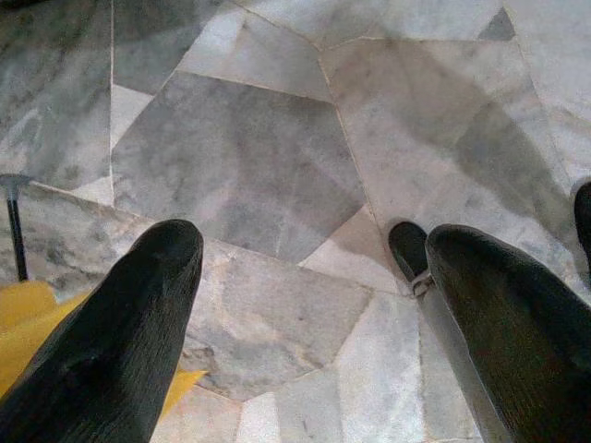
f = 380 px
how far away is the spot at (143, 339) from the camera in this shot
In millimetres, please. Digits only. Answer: 64
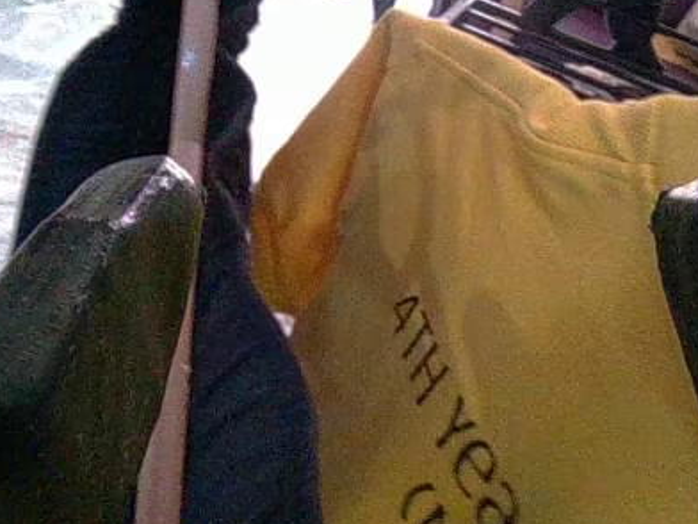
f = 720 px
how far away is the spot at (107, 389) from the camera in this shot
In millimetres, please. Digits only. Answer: 72
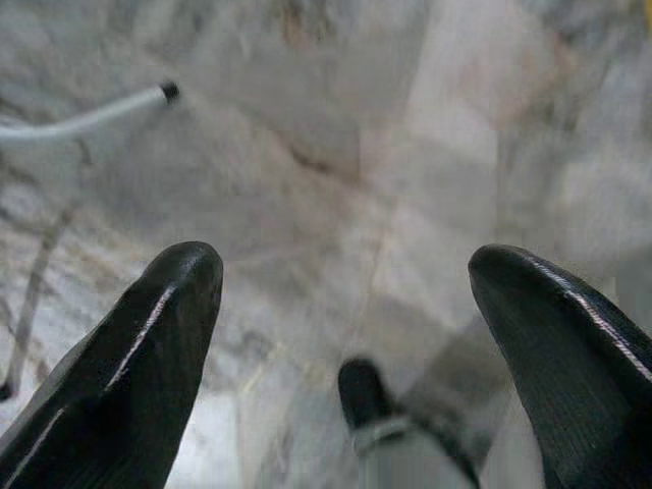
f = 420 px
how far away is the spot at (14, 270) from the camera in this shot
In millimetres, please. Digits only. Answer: 694
